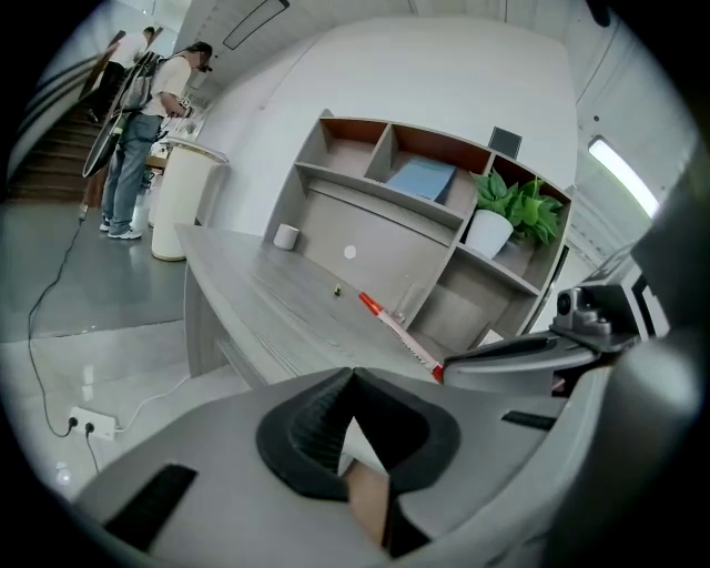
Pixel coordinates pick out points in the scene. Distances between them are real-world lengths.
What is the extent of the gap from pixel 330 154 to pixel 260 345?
770 mm

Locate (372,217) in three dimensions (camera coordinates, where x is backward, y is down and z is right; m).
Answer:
(-0.573, -0.218, 0.070)

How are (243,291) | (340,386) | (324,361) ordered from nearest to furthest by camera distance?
(340,386)
(324,361)
(243,291)

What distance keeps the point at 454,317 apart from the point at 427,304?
95 mm

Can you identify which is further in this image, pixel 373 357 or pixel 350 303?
pixel 350 303

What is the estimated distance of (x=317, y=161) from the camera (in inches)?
24.38

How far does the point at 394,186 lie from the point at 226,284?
0.452 metres

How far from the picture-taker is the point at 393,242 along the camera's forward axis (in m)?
0.546

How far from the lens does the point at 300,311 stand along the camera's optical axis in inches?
12.50

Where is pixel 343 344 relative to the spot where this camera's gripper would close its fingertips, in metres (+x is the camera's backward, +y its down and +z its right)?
(-0.175, 0.063, -0.024)

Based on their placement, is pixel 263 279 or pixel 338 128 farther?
pixel 338 128

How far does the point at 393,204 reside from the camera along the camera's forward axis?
0.518 meters

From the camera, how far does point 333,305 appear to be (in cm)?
40.8

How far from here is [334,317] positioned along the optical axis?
0.357 meters

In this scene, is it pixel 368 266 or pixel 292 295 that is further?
pixel 368 266

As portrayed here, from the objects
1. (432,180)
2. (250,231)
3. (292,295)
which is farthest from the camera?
(250,231)

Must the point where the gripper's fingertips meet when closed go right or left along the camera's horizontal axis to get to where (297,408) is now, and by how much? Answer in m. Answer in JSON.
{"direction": "left", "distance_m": 0.028}

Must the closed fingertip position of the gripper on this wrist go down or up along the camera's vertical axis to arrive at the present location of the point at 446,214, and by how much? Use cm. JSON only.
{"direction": "up", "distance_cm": 21.5}

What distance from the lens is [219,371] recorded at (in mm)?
671

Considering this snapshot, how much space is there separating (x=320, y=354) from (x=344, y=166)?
2.237 feet

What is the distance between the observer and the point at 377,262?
57.5 cm

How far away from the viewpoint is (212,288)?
0.780ft

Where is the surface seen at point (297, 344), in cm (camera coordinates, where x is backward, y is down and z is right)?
(-23.3, 9.8, -8.1)

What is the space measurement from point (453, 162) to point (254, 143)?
1.321 meters

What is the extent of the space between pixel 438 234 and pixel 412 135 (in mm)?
323

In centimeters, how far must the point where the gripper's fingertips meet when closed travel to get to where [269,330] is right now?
18.0

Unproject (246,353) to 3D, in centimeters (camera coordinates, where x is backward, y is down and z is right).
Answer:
(-17.6, 9.1, -12.9)
